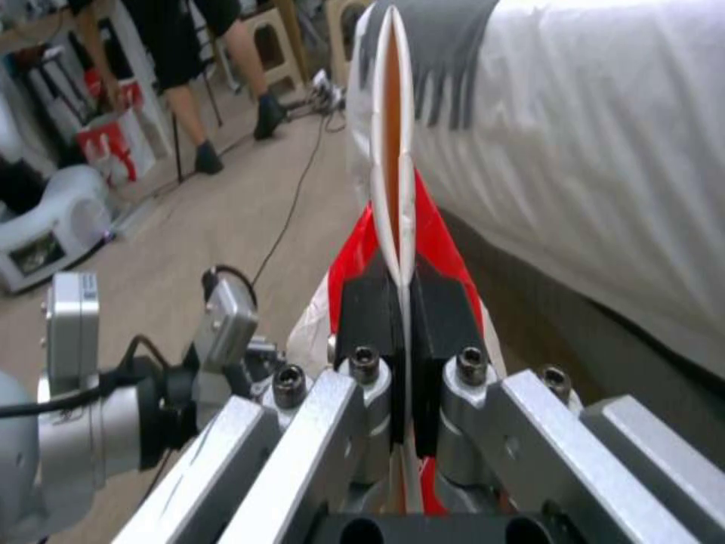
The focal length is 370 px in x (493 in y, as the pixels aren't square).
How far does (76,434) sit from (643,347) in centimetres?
69.1

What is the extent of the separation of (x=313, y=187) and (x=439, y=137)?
813 millimetres

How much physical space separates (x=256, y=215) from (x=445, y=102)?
3.105 ft

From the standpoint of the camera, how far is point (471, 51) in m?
0.581

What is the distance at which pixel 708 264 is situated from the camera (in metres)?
0.373

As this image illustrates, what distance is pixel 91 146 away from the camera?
1.946 m

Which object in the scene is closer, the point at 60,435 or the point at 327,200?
the point at 60,435

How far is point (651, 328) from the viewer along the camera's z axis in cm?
47.3

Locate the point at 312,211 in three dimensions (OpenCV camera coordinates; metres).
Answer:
(-0.176, -0.165, 1.304)

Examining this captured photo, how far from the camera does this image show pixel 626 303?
19.19 inches

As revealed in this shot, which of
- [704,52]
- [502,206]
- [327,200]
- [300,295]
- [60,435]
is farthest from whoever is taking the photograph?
[327,200]

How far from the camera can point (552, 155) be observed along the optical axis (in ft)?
1.628

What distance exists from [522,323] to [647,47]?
0.472 meters

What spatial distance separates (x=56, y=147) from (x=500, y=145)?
234.7cm

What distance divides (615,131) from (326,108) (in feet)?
5.335

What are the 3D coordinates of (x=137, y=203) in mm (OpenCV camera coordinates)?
(-1144, -268, 1867)

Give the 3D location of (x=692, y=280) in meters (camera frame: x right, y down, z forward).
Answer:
(0.355, 0.005, 0.390)

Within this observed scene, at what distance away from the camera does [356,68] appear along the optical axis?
0.849 meters

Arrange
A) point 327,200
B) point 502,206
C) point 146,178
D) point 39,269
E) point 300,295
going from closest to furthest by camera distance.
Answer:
point 502,206, point 300,295, point 327,200, point 39,269, point 146,178

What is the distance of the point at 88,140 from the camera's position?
1.933 metres

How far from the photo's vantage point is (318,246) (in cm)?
115.7

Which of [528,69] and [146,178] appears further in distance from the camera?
[146,178]

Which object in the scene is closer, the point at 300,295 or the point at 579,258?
the point at 579,258
